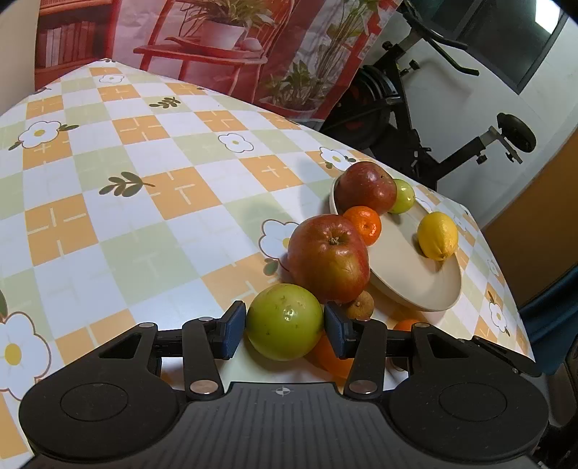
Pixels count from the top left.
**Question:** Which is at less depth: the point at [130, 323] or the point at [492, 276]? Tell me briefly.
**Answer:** That would be the point at [130, 323].

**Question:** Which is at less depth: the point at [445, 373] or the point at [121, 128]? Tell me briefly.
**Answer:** That would be the point at [445, 373].

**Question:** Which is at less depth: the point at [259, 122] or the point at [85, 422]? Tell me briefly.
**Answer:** That would be the point at [85, 422].

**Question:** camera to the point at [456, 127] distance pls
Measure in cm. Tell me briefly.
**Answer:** That's 109.5 centimeters.

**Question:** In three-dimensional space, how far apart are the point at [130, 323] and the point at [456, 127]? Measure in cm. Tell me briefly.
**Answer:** 152.7 centimeters or so.

